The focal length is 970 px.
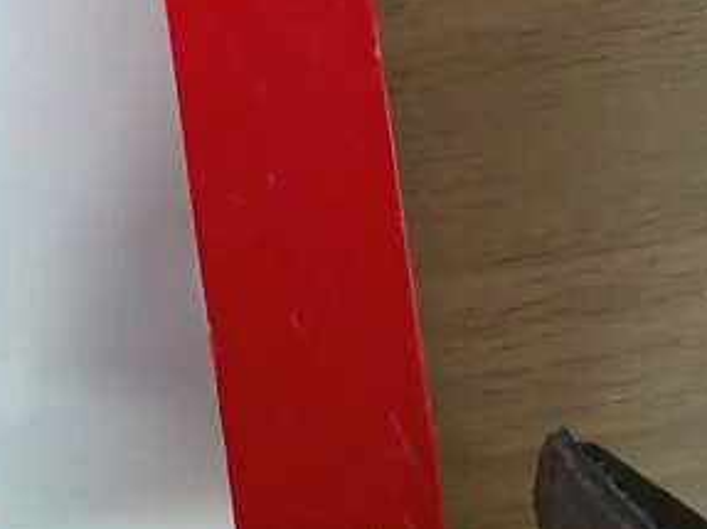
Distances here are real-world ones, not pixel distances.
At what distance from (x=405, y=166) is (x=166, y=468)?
0.05 m

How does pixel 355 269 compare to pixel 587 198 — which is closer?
pixel 355 269

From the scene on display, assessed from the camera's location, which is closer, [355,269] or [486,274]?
[355,269]

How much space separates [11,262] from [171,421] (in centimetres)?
2.7

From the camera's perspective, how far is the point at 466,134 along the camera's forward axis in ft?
0.39

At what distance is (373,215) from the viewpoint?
91mm

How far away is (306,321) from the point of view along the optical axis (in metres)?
0.09

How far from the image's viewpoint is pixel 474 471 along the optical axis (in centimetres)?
12.1

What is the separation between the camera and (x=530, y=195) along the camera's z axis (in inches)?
4.64

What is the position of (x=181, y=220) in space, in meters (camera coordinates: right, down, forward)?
(-0.021, -0.005, 0.114)

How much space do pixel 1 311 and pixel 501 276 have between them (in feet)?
0.20

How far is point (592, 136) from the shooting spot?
0.384 ft

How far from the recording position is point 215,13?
0.297 ft

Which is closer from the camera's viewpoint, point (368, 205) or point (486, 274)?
point (368, 205)

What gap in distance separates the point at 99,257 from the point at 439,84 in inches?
1.81

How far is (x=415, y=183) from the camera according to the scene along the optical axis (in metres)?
0.12

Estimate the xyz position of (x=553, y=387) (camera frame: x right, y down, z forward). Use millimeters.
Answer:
(23, 14, 120)

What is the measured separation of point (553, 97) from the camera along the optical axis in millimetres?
117

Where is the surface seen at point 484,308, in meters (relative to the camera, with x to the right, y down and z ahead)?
(0.015, 0.005, 0.119)

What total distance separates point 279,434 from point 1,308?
43 mm

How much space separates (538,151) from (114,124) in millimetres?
51
